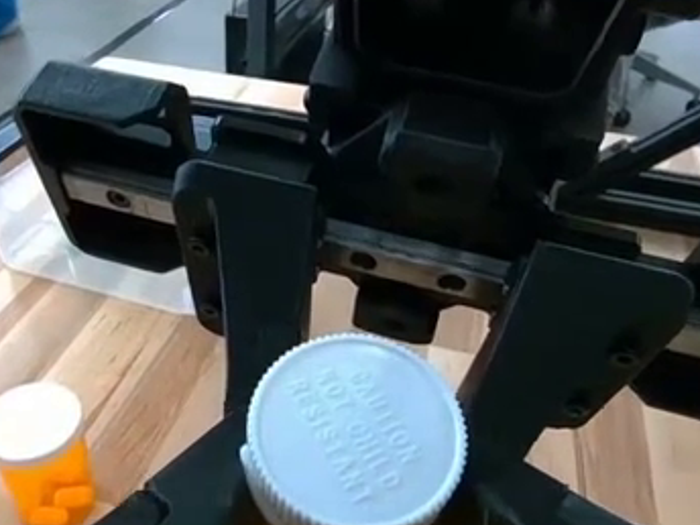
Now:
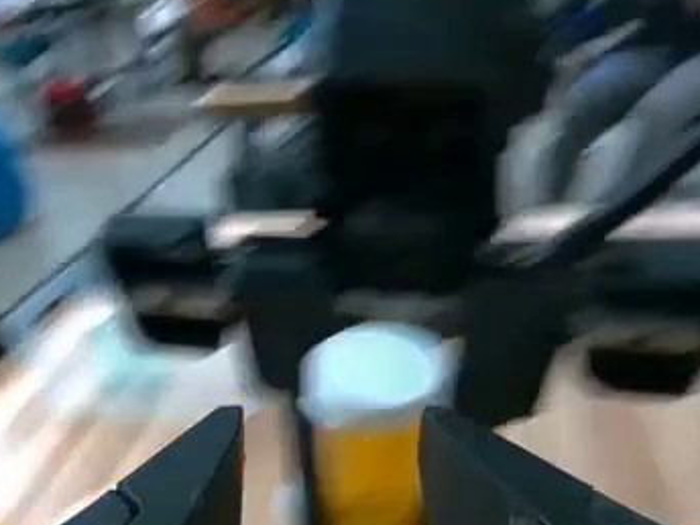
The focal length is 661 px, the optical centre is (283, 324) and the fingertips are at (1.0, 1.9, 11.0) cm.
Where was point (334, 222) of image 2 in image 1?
[341, 127]
